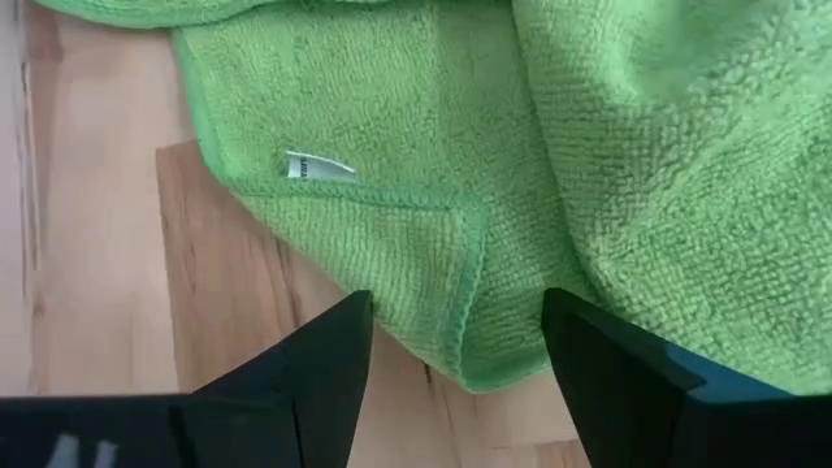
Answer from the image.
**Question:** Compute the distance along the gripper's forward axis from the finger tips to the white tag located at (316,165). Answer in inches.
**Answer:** 0.8in in the pointing direction.

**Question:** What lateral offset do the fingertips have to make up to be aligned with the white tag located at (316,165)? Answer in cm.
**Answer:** 3.9cm to the left to line up with the white tag located at (316,165).

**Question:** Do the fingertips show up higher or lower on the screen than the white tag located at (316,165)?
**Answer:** The fingertips are lower in the 2D image.

